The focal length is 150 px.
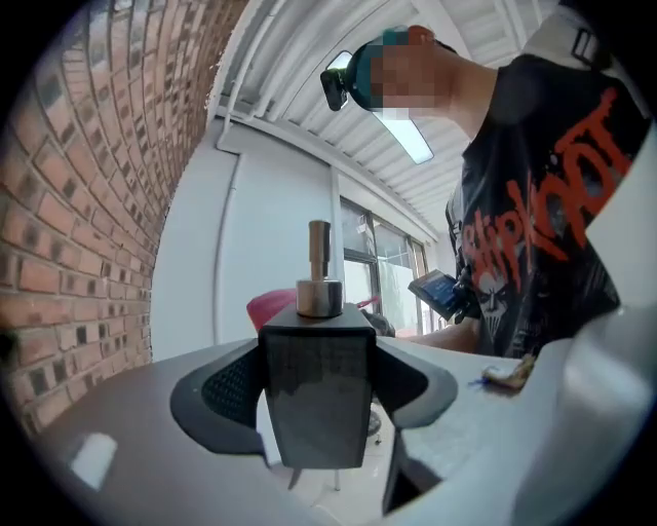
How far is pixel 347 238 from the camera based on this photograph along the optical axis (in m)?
2.03

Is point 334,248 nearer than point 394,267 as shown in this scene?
Yes

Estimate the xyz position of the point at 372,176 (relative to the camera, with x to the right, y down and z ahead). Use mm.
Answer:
(597, -1193, 1989)

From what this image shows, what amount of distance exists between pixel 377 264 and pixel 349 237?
1.986 feet

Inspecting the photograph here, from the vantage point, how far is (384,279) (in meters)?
2.39

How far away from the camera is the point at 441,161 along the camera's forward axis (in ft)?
5.40

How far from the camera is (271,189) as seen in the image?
1133mm

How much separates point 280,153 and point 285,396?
5.491ft

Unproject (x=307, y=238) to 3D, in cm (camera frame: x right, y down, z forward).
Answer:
(-18.3, -17.9, 125.3)

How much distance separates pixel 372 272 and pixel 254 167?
76.34 inches

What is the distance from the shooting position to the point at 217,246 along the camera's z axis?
82.8cm

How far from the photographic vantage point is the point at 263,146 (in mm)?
1153

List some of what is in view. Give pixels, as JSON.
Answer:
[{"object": "cloth", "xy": [272, 306]}]

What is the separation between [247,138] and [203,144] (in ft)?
1.29

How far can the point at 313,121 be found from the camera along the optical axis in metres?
1.26

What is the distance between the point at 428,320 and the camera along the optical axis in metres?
2.97

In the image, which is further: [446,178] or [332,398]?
[446,178]

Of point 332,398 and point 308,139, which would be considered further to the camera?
point 308,139
